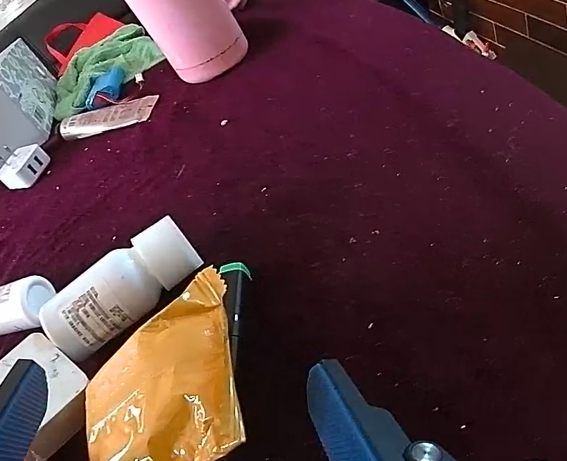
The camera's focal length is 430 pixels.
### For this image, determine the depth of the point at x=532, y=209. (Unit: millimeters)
Its depth is about 151 mm.

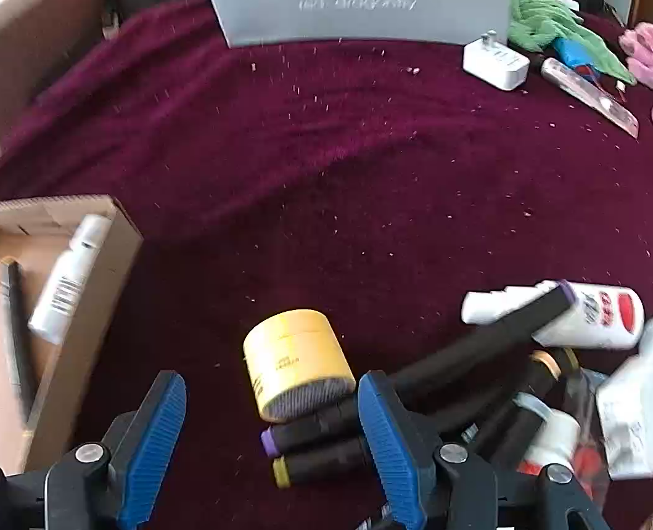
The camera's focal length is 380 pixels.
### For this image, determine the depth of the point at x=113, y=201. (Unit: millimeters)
Its depth is about 188 mm.

